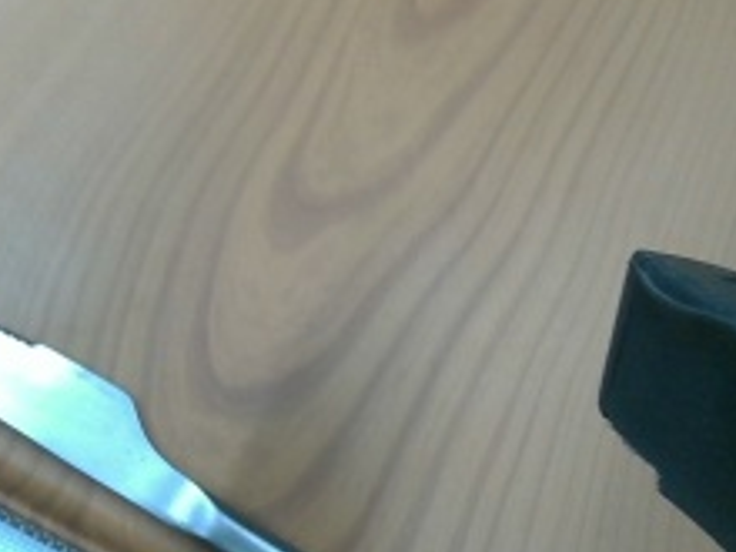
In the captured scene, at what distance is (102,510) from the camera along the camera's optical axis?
157 mm

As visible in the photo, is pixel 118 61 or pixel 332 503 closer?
pixel 332 503

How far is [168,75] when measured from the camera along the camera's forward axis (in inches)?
8.00

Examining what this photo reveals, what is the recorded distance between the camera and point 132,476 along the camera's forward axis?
16.1 cm

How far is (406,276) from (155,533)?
91 millimetres

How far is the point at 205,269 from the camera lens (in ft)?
0.61

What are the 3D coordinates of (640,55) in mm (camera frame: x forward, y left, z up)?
(242, -80, 67)

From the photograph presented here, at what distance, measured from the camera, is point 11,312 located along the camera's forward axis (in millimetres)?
169

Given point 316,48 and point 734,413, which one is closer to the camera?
point 734,413

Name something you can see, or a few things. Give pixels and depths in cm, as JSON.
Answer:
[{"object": "knife", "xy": [112, 429], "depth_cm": 16.4}]

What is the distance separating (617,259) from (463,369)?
2.19 inches

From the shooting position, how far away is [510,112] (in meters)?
0.22

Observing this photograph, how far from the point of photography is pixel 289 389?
0.587 ft

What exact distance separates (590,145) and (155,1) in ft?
0.44

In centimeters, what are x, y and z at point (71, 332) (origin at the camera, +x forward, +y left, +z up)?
(17.1, 7.3, -1.4)

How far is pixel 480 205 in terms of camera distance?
21.0cm

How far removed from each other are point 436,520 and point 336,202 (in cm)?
8.6

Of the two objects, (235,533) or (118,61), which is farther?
(118,61)
